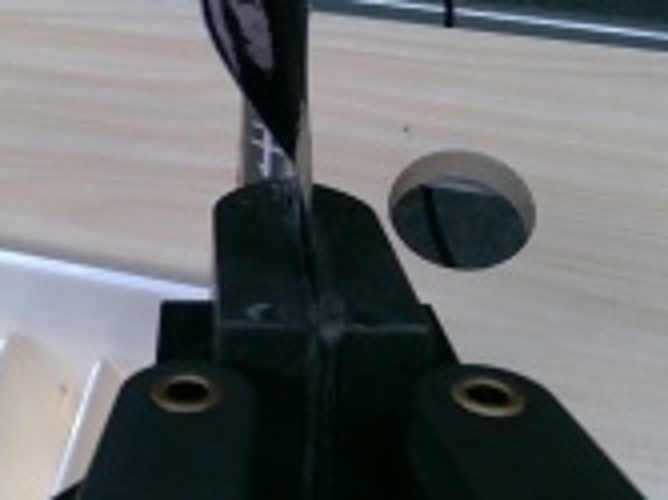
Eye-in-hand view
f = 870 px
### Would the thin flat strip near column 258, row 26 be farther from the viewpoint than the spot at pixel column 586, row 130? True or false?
False

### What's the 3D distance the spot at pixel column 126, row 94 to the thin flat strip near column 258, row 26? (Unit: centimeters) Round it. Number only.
25

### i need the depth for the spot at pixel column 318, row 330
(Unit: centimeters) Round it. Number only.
8

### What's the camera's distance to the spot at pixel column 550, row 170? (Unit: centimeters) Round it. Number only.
32

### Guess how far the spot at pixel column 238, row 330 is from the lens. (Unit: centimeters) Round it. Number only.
8

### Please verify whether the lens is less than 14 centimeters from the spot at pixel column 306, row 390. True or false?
True

